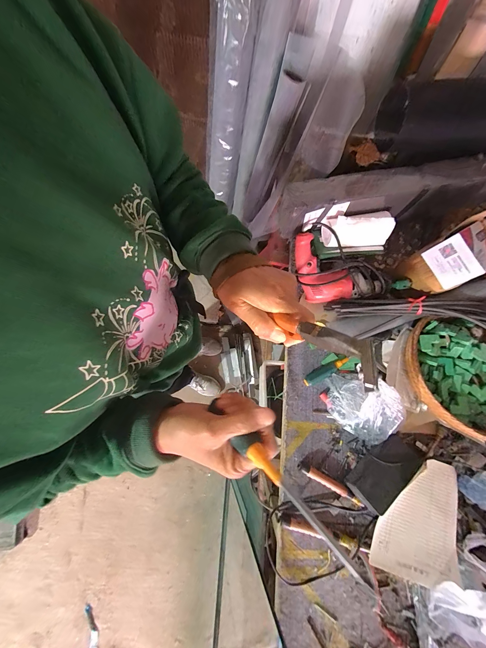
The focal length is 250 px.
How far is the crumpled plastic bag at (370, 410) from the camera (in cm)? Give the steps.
Opposite edges: (327, 410), (405, 410)
Actual size ≈ 18.5 cm
Size in pixels = 405 - 327 = 78 px
Depth = focal length * actual size / size in pixels = 250 * 18.5 / 78 = 59.3 cm
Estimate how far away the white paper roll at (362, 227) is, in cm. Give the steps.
Opposite edges: (321, 230), (394, 227)
Actual size ≈ 18.9 cm
Size in pixels = sqrt((394 - 321)^2 + (230 - 227)^2) = 73 px
Depth = focal length * actual size / size in pixels = 250 * 18.9 / 73 = 64.7 cm
